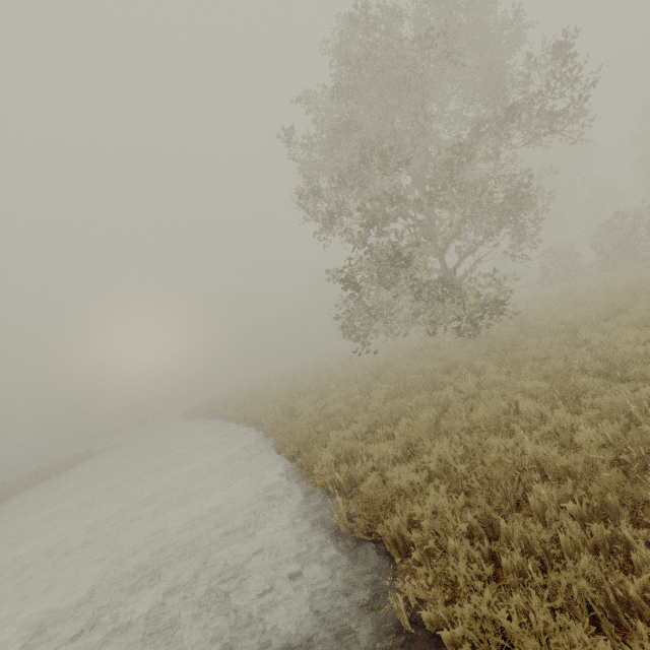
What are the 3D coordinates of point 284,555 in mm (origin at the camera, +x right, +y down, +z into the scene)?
(-621, 3558, 5027)

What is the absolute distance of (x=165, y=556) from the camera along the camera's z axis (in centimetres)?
661

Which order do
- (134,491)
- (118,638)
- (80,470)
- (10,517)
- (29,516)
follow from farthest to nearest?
(80,470), (10,517), (29,516), (134,491), (118,638)

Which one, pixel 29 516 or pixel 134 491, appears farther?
pixel 29 516

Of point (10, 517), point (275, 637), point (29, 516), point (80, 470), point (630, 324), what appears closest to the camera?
point (275, 637)

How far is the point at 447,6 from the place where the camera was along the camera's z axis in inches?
442

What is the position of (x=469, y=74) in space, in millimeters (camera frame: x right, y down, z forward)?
(5539, -9581, 12438)

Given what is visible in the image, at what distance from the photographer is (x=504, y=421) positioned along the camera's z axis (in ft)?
18.2

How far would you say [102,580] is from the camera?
6609 millimetres

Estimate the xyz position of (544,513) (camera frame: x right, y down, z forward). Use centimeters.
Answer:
(239, 204, 353)

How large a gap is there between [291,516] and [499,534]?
12.4ft

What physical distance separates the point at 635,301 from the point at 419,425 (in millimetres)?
8623

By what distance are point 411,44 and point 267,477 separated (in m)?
13.4

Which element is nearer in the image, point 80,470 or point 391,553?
point 391,553

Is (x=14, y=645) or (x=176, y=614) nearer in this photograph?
(x=176, y=614)

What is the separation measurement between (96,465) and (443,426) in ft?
93.6

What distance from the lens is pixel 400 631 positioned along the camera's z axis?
9.95ft

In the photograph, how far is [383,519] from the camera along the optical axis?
410cm

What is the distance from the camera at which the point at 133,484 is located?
14398 mm
